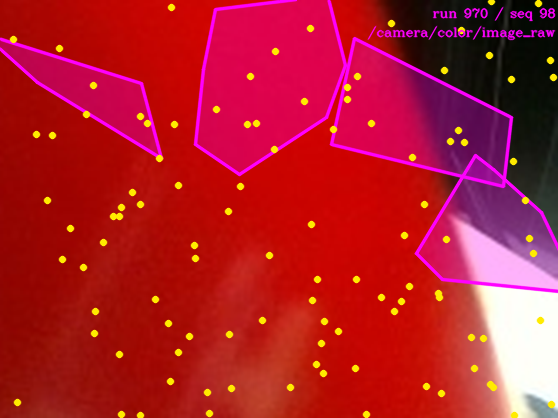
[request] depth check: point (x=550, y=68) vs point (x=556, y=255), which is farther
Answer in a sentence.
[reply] For point (x=550, y=68) versus point (x=556, y=255), the deeper object is point (x=556, y=255).
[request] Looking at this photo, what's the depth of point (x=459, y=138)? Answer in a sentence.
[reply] From the viewpoint of this photo, point (x=459, y=138) is 153 cm away.
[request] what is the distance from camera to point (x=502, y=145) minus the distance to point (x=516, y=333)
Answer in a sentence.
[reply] The additional distance from the camera to point (x=502, y=145), beyond point (x=516, y=333), is 115 cm.
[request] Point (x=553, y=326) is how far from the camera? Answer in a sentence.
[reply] The camera sees point (x=553, y=326) at a depth of 47 cm.
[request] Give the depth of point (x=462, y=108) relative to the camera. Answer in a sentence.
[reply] The distance between the camera and point (x=462, y=108) comes out to 147 cm.
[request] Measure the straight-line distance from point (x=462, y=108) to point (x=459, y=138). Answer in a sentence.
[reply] Measured point to point, point (x=462, y=108) and point (x=459, y=138) are 9 cm apart.
